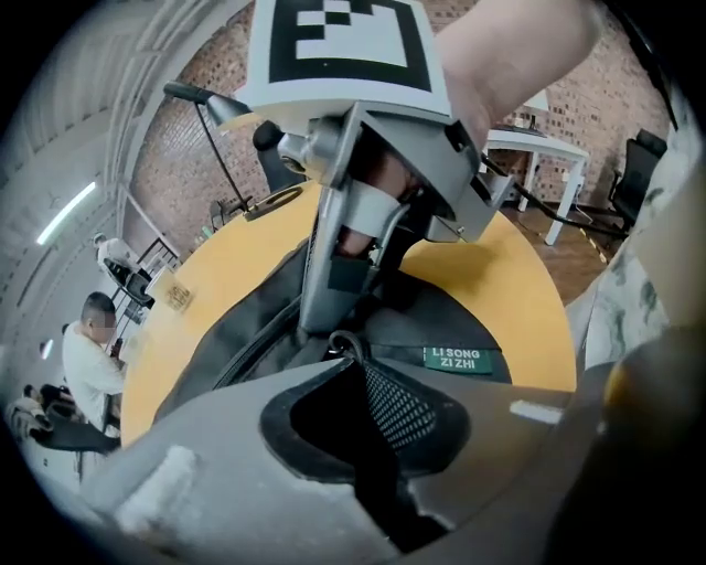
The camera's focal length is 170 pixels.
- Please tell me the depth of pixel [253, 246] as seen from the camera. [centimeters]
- 32.4 centimeters
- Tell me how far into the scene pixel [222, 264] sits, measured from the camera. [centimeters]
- 32.5 centimeters
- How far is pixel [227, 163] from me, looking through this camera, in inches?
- 55.6 inches
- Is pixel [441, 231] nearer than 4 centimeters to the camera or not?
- No
